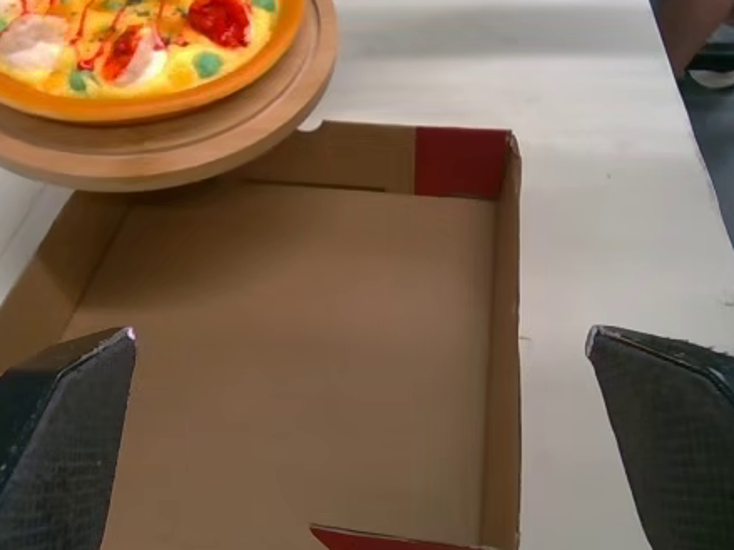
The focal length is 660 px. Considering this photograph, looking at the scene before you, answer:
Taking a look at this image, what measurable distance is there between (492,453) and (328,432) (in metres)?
0.064

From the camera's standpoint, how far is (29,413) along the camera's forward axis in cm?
6.5

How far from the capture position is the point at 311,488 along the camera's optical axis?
252 mm

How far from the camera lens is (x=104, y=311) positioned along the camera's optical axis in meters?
0.310

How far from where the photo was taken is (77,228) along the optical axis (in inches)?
12.62

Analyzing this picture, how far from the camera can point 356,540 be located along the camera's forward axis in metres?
0.212

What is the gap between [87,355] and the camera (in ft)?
0.260

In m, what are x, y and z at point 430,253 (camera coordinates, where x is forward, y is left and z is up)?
(0.328, -0.031, 0.011)

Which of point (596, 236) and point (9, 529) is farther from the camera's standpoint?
point (596, 236)

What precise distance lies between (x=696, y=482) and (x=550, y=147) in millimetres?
327

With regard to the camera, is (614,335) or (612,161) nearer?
(614,335)

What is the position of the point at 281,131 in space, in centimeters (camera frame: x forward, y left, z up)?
(28.2, 3.7, 6.2)

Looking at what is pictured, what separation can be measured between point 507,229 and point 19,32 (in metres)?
0.232

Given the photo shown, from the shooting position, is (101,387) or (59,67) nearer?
(101,387)

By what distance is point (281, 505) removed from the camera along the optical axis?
247mm

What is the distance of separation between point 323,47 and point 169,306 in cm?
14.1

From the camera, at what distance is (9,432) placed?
6.3cm

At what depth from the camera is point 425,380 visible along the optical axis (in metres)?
0.281

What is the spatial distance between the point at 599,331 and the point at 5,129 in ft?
0.812

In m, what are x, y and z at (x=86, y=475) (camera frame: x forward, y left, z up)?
(0.077, 0.034, -0.024)

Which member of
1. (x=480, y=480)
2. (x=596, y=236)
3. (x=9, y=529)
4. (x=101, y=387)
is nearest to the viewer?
(x=9, y=529)

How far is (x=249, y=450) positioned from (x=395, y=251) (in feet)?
0.402

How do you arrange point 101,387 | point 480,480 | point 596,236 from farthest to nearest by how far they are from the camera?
point 596,236, point 480,480, point 101,387
